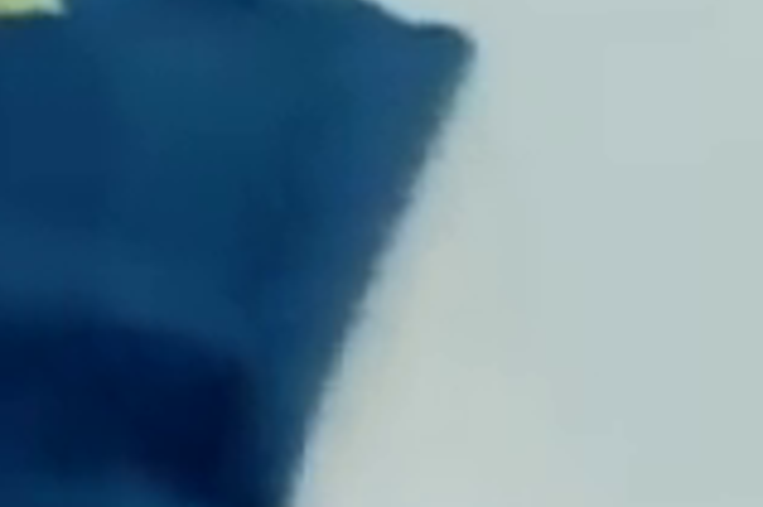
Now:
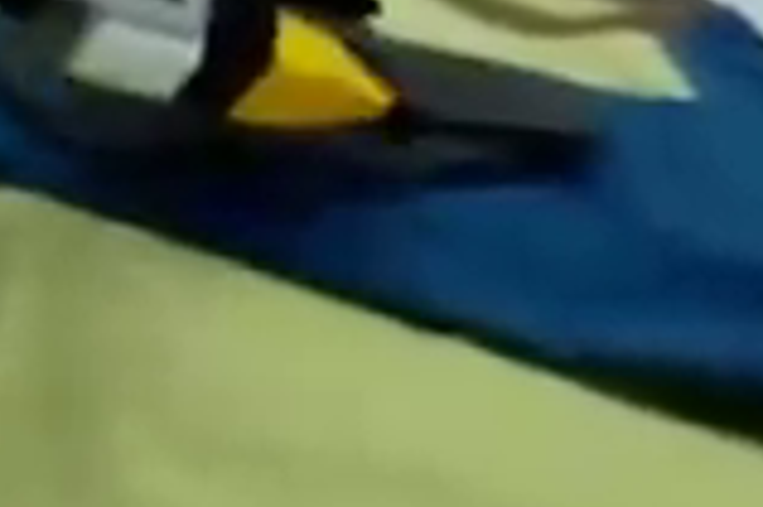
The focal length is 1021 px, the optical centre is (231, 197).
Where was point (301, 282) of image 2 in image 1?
out of view
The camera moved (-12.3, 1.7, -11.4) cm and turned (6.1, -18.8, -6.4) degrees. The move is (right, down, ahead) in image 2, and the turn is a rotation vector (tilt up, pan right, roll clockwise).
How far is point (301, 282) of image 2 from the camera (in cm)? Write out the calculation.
In image 1: out of view, so can't triangulate
Depth ≈ 28.6 cm
